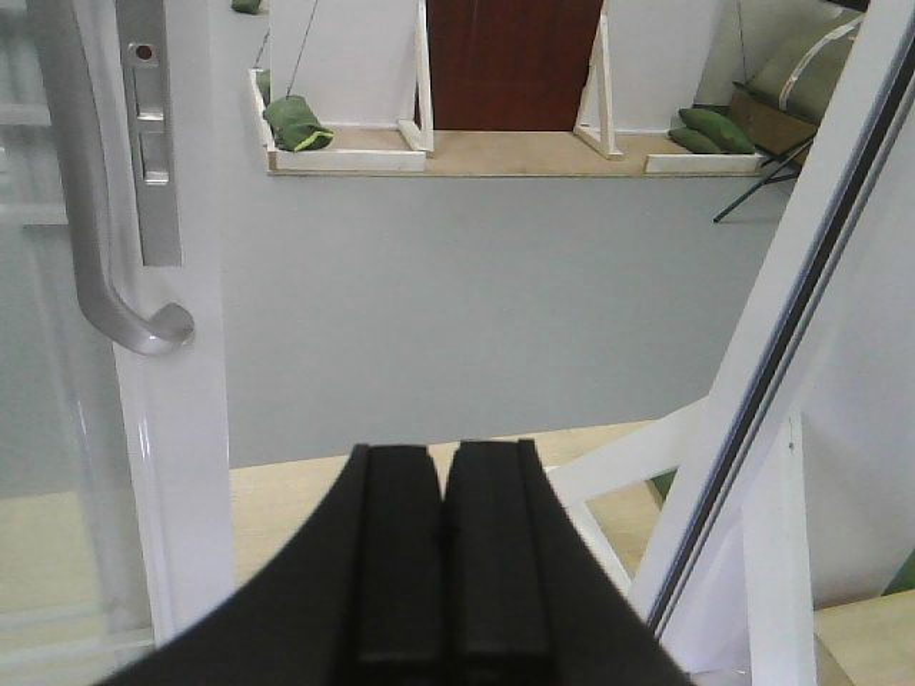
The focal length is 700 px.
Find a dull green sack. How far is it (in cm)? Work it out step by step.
Position in the image: (290, 117)
Endpoints: (275, 144), (312, 112)
Span in the image = √((312 - 275)² + (144 - 112)²) = 49 px
Physical span ≈ 20.5 cm
Depth = focal length × physical span / span in the image = 700 × 20.5 / 49 = 292.9 cm
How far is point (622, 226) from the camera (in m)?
2.712
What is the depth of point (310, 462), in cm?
143.7
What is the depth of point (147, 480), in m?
0.605
